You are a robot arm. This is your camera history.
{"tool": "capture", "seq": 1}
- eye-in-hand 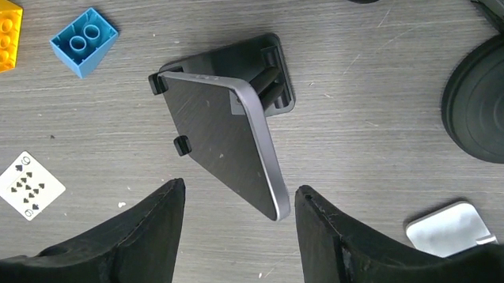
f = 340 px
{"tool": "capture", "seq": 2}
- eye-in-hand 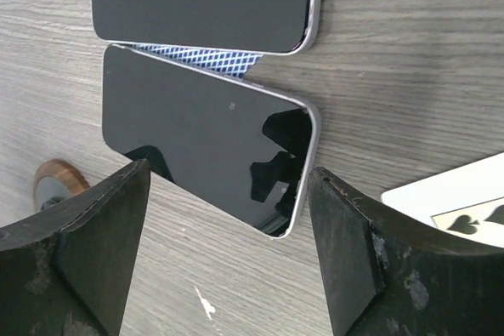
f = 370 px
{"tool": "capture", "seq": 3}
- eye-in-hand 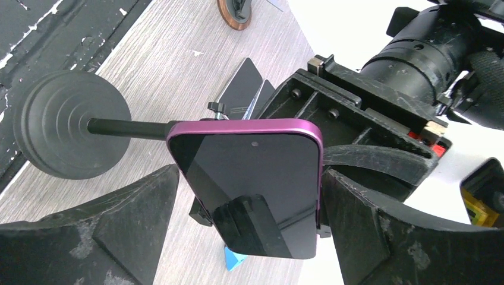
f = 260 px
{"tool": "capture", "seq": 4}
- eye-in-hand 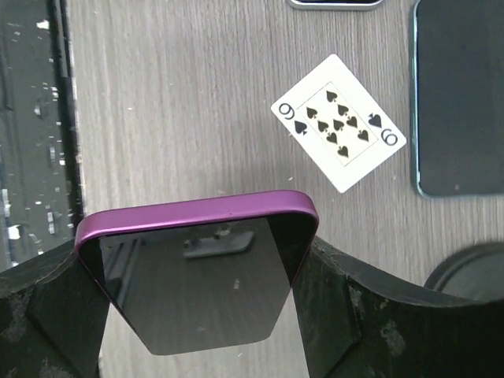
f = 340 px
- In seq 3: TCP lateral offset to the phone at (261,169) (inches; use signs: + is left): -0.3
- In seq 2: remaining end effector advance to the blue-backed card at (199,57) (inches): 2.8
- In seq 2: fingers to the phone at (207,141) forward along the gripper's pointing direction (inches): 1.5
